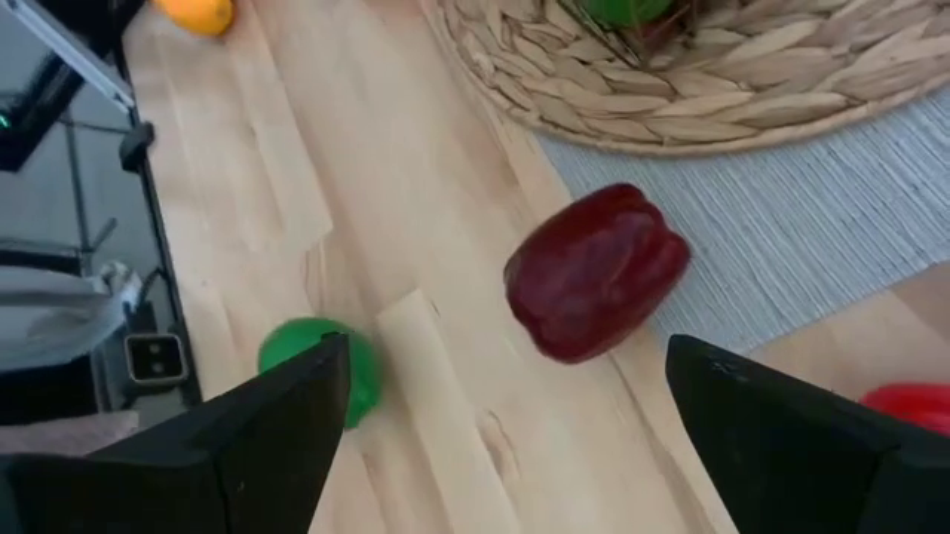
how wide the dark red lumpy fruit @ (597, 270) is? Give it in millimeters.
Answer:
77 mm
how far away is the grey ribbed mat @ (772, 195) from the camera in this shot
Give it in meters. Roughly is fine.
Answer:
0.23 m
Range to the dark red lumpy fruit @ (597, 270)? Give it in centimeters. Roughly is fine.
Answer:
21 cm
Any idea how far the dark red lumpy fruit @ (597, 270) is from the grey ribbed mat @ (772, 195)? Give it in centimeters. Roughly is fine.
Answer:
10 cm
